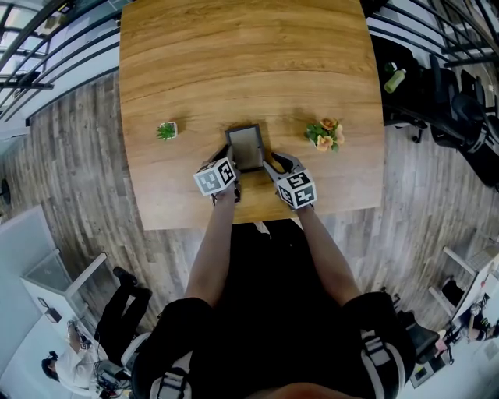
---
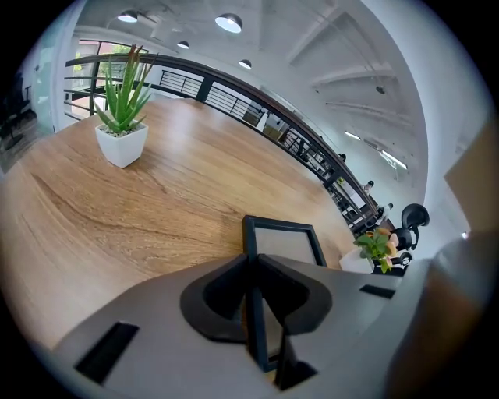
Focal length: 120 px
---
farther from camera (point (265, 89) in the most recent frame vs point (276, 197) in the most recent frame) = Point (265, 89) in the most recent frame
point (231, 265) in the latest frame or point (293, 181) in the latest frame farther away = Point (293, 181) in the latest frame
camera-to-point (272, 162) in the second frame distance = 39.8 centimeters
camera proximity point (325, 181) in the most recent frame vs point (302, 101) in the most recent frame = Point (325, 181) in the most recent frame
